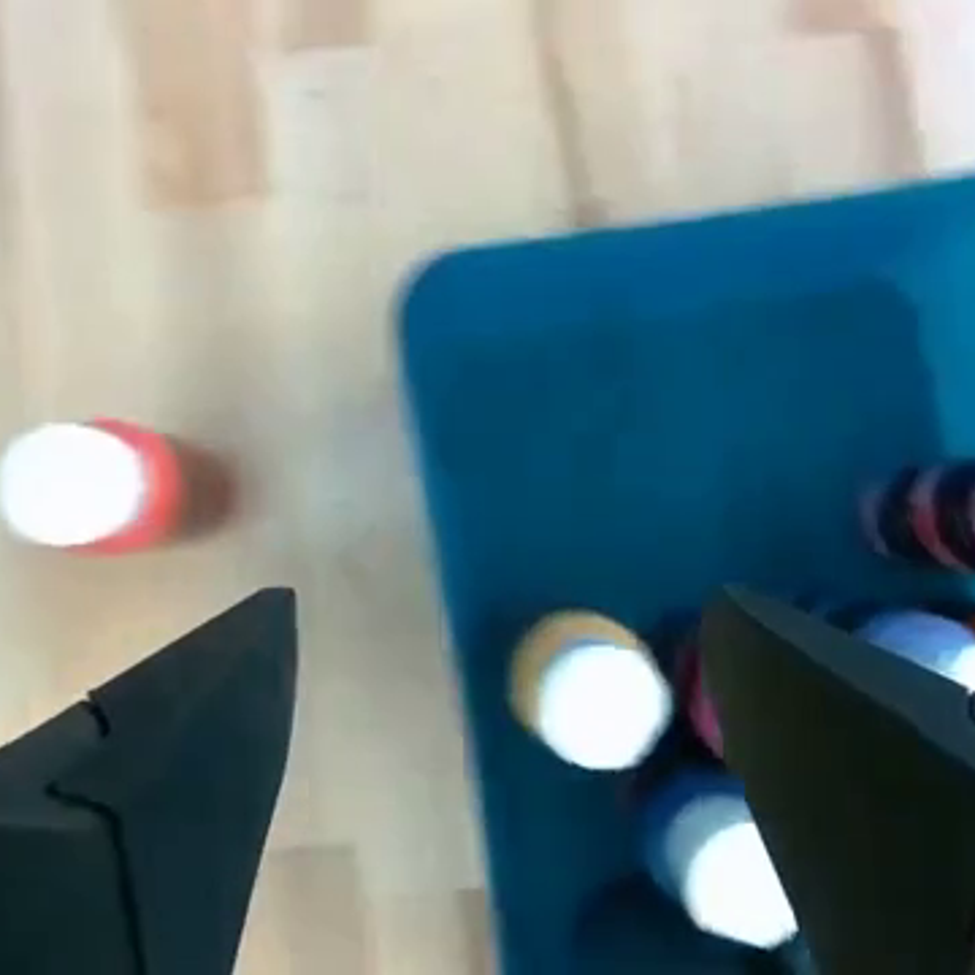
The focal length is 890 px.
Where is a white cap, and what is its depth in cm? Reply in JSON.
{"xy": [71, 475], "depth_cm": 19.2}
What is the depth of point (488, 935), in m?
0.287
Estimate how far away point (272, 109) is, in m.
0.296
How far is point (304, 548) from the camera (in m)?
0.291
